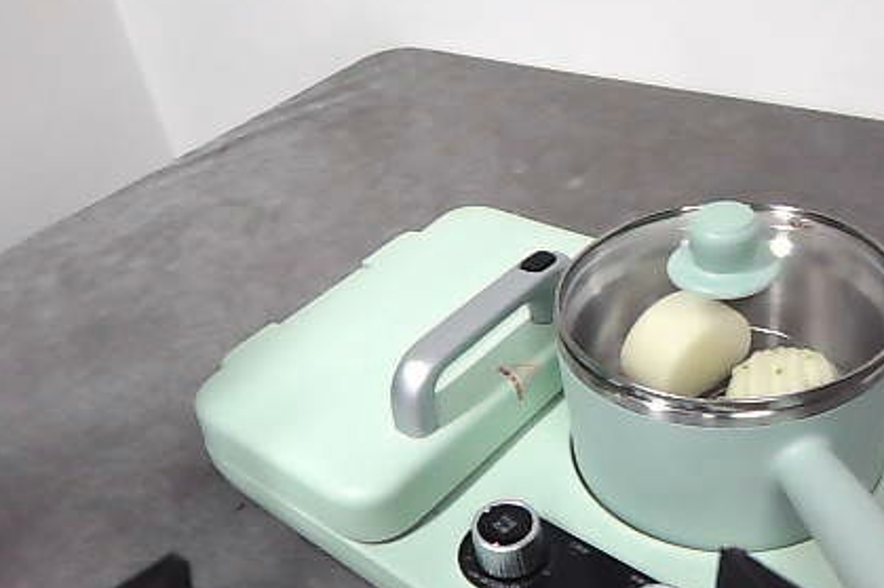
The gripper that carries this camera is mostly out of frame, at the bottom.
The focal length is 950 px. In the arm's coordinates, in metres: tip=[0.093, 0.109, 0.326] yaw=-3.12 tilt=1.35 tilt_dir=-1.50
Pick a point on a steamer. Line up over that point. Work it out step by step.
Steamer: pixel (718, 412)
Going straight down, the gripper lands: below the picture
Offset right in the picture ≈ 0.077 m
Offset up in the picture ≈ 0.221 m
Picture right, in the arm's axes = (cos(yaw), sin(yaw)) = (cos(-3.12), sin(-3.12)) = (-1.000, -0.022)
Picture up, in the arm's axes = (-sin(yaw), cos(yaw)) = (0.022, -1.000)
Move = offset right × picture right + offset up × picture up = 0.077 × (-1.000, -0.022) + 0.221 × (0.022, -1.000) = (-0.072, -0.223) m
Goal = tip + move = (0.093, 0.109) + (-0.072, -0.223) = (0.021, -0.114) m
Distance to move = √((-0.072)² + (-0.223)²) = 0.234 m
Lined up already (within 0.02 m)? 0.234 ≥ 0.02, so no
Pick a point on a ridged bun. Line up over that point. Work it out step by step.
Ridged bun: pixel (779, 371)
Going straight down, the gripper lands: below the picture
Offset right in the picture ≈ 0.114 m
Offset up in the picture ≈ 0.267 m
Picture right, in the arm's axes = (cos(yaw), sin(yaw)) = (cos(-3.12), sin(-3.12)) = (-1.000, -0.022)
Picture up, in the arm's axes = (-sin(yaw), cos(yaw)) = (0.022, -1.000)
Move = offset right × picture right + offset up × picture up = 0.114 × (-1.000, -0.022) + 0.267 × (0.022, -1.000) = (-0.108, -0.270) m
Goal = tip + move = (0.093, 0.109) + (-0.108, -0.270) = (-0.015, -0.161) m
Distance to move = √((-0.108)² + (-0.270)²) = 0.291 m
Lined up already (within 0.02 m)? 0.291 ≥ 0.02, so no
